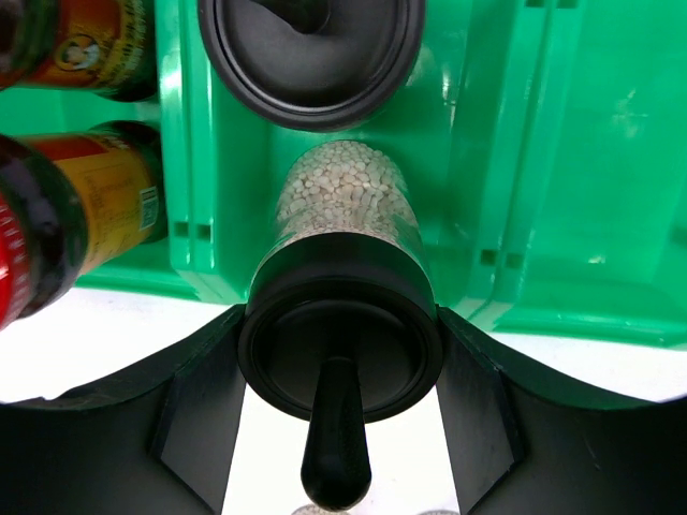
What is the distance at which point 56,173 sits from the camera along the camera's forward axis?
0.142 meters

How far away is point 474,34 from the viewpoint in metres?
0.193

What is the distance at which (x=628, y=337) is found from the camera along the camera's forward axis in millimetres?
208

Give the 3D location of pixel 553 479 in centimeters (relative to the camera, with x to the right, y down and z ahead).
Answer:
(3.1, 3.3, 6.1)

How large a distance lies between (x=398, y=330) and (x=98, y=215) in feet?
0.389

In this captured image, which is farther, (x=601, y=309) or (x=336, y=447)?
(x=601, y=309)

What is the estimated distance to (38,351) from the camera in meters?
0.292

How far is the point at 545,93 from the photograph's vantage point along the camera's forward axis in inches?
5.54

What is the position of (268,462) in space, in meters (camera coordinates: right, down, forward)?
(-0.051, 0.150, 0.304)

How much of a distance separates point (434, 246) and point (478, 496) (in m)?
0.156

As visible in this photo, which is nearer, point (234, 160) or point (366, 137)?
point (234, 160)

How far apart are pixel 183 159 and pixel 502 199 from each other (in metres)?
0.119

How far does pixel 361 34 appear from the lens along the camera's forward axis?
0.353 ft

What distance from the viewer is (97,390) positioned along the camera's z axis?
2.94 inches

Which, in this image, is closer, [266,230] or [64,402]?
[64,402]

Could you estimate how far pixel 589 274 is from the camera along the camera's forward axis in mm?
235

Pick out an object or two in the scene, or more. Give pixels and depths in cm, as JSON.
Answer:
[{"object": "black-capped jar", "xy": [341, 355], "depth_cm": 12.0}]

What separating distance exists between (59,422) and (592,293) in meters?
0.238
